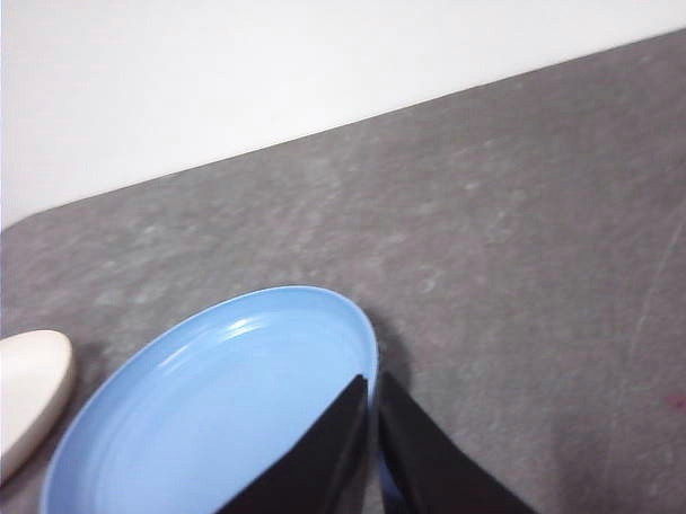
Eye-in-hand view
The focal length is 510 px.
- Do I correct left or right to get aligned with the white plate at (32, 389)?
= left
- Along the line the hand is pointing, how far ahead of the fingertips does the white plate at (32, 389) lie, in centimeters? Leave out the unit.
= 23.9
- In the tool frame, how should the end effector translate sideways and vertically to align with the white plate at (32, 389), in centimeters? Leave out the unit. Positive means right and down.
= [-26.8, 16.3]
